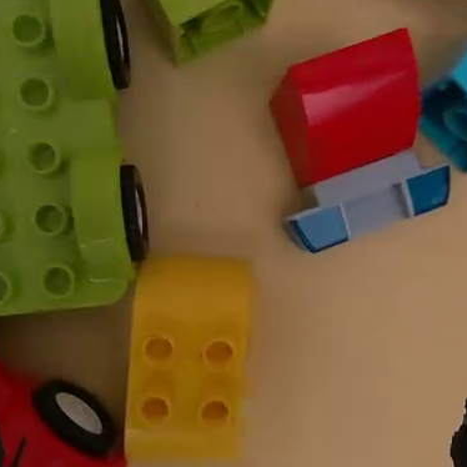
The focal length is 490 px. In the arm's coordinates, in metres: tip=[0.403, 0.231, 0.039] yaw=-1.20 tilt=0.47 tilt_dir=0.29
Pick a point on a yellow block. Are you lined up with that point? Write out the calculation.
Yellow block: pixel (187, 361)
Where the gripper would land: (219, 388)
Offset right in the image ~ -0.008 m
Offset up in the image ~ 0.006 m
Image right, in the arm's axes = (cos(yaw), sin(yaw)) = (cos(-1.20), sin(-1.20)) = (0.362, -0.932)
Image up, in the arm's axes = (-sin(yaw), cos(yaw)) = (0.932, 0.362)
Move = offset right * image right + offset up * image up = -0.008 * (0.362, -0.932) + 0.006 * (0.932, 0.362) = (0.003, 0.010) m
Target = tip + move = (0.403, 0.231) + (0.003, 0.010) = (0.406, 0.241) m
Distance to move = sqrt(0.003**2 + 0.010**2) = 0.010 m
Lined up (within 0.02 m)? 0.010 < 0.02, so yes
